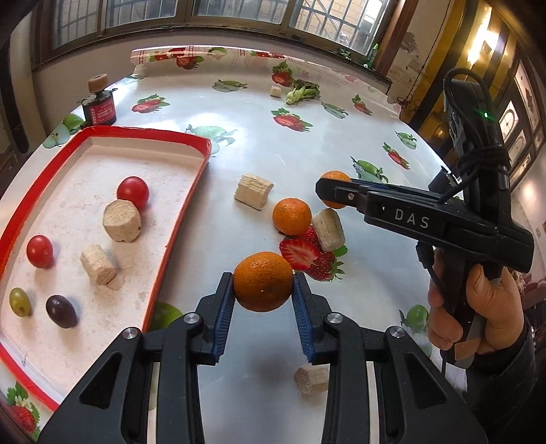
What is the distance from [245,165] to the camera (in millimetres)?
251

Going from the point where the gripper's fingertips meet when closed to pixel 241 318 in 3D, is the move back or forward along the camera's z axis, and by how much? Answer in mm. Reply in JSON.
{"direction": "forward", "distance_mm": 20}

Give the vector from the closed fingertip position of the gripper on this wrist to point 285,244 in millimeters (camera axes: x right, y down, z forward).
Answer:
(22, -16, 68)

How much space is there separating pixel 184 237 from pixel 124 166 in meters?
0.129

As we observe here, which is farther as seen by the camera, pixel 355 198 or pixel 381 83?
pixel 381 83

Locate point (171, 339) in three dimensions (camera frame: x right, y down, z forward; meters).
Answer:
(-0.032, 0.041, 0.061)

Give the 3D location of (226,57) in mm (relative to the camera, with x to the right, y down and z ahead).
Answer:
(-96, -445, 427)

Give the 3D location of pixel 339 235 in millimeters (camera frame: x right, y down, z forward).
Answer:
(72, 11, 187)

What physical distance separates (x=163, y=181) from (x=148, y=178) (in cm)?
2.0

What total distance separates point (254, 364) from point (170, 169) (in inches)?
8.42

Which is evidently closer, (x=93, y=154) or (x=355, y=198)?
(x=355, y=198)

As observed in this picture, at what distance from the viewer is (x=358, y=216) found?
0.246m

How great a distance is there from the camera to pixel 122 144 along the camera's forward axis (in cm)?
22.2

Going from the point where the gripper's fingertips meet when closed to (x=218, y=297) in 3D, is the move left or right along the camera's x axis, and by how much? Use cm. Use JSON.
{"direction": "left", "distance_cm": 2.0}

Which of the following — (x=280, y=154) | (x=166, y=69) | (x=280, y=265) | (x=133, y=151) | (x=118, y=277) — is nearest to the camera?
(x=280, y=265)

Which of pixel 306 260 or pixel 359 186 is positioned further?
pixel 306 260

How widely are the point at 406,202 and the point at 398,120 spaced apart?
0.742 meters

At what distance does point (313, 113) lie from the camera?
40.4cm

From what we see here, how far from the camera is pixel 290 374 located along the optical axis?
0.430ft

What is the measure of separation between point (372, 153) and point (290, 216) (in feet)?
0.984

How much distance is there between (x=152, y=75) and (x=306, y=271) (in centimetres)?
58.7

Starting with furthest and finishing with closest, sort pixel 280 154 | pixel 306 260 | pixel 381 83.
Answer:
pixel 381 83 → pixel 280 154 → pixel 306 260

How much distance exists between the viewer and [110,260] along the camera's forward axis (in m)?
0.146

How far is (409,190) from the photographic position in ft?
0.506

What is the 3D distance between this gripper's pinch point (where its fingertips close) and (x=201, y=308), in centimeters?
5.4

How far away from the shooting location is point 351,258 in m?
0.206

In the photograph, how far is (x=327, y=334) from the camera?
0.070 metres
